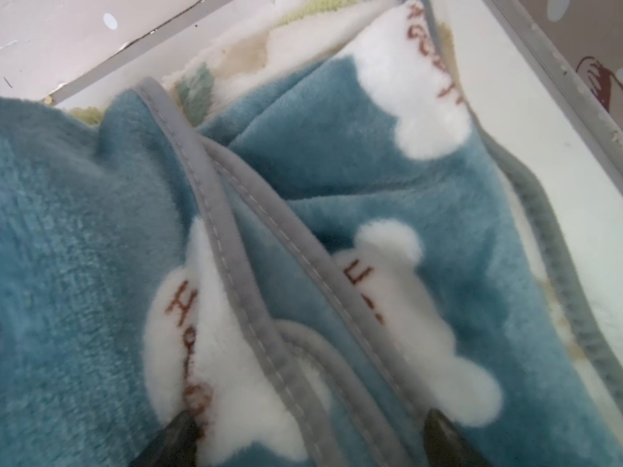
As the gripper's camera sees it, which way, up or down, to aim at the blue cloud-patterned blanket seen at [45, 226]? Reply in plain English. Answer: Camera frame says up.
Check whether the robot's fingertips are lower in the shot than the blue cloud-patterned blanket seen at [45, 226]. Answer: Yes.
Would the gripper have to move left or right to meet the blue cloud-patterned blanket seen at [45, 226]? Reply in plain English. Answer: Left, as far as I can tell.
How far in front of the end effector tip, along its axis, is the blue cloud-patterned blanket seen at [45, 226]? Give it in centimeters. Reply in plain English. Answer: 1.0 cm more.
